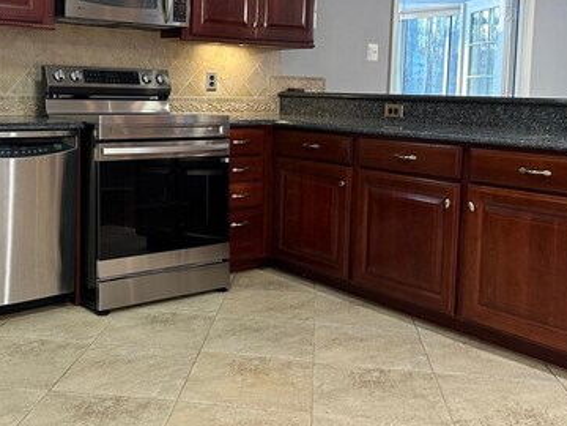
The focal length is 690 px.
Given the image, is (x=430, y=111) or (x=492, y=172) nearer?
(x=492, y=172)

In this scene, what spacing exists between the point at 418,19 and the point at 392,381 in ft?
20.2

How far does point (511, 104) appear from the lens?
3350 mm

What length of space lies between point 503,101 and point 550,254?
0.92 meters

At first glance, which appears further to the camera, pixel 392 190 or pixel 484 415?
pixel 392 190

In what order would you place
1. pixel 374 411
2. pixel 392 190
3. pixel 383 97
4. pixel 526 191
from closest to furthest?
pixel 374 411 → pixel 526 191 → pixel 392 190 → pixel 383 97

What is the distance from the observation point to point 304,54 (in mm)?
4706

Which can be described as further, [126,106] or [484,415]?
[126,106]

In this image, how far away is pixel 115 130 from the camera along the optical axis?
3082 millimetres

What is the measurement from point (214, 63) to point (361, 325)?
1890 millimetres

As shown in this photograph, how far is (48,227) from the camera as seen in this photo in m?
3.05

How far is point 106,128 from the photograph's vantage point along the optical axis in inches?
120

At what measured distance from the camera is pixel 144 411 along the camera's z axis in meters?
2.27

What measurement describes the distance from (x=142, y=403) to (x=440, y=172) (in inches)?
63.7

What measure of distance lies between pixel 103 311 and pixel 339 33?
277cm

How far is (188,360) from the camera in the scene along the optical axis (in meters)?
2.71

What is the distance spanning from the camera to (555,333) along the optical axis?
2801 millimetres

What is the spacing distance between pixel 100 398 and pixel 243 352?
2.19 feet

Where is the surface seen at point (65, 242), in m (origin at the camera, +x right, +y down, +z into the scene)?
(-1.01, 0.14, 3.13)

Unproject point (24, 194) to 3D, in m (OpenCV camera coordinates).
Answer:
(-1.13, -0.08, 2.93)

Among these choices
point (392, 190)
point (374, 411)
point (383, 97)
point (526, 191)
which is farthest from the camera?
point (383, 97)

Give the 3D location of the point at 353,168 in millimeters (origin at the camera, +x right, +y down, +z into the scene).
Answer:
(349, -230, 3537)

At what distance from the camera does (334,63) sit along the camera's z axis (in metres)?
4.95
